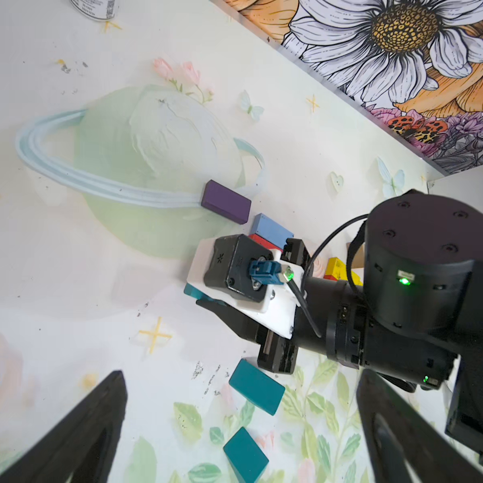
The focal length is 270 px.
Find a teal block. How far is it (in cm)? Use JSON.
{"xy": [263, 391], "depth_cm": 29.5}
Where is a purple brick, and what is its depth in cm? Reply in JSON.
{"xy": [228, 203], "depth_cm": 32.8}
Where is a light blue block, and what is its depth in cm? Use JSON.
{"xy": [265, 227], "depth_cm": 35.4}
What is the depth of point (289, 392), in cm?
34.5
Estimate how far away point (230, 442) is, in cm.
29.1
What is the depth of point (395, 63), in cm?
49.5
